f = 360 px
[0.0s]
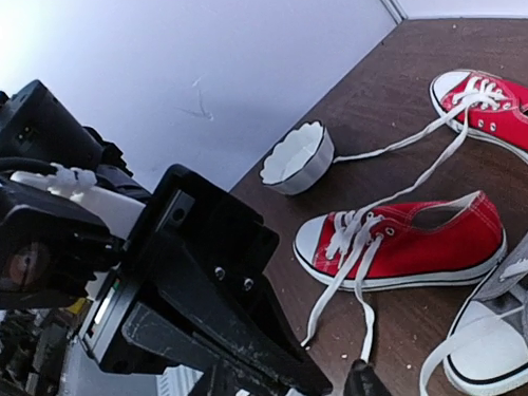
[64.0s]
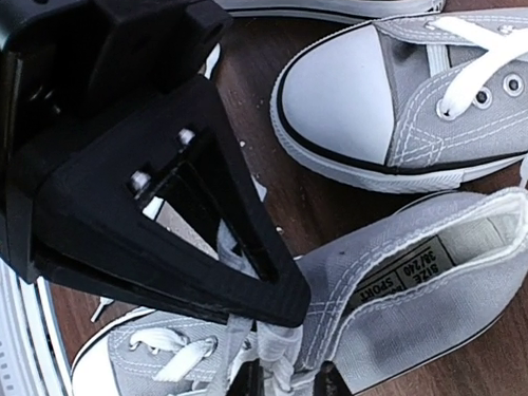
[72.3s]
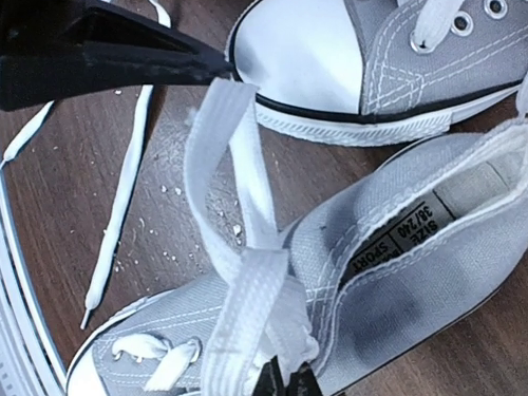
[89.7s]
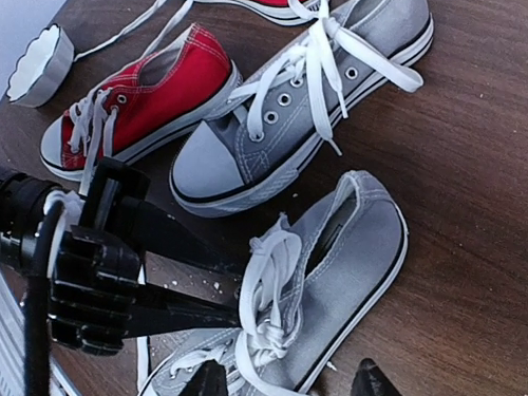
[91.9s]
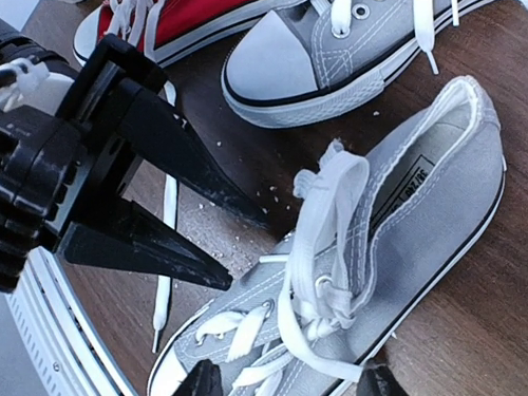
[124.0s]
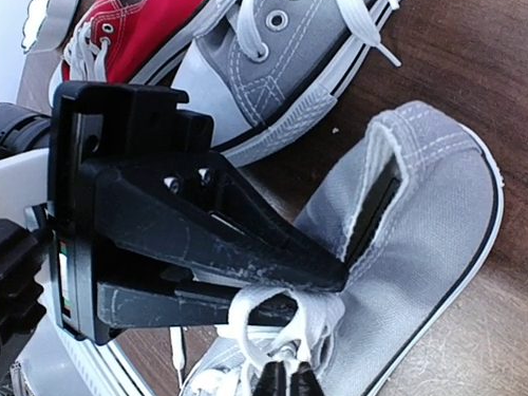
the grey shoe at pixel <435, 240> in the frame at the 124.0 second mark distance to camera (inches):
4.4
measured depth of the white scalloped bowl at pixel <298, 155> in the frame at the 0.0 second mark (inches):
22.0
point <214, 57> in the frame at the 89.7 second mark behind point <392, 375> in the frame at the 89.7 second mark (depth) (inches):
2.8
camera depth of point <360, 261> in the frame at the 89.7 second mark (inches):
7.7
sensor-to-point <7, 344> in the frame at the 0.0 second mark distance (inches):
111.7
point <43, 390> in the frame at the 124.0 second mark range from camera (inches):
21.8
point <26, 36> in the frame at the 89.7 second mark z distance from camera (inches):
23.3
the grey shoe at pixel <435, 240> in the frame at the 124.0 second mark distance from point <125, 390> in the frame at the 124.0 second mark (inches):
13.6
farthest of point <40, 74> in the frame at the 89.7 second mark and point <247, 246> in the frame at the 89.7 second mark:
point <40, 74> in the frame at the 89.7 second mark
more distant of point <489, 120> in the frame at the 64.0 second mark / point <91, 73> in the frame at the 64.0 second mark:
point <489, 120> in the frame at the 64.0 second mark
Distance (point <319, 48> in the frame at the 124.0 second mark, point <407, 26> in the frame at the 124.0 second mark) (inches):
1.9
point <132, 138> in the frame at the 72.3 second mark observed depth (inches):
7.9
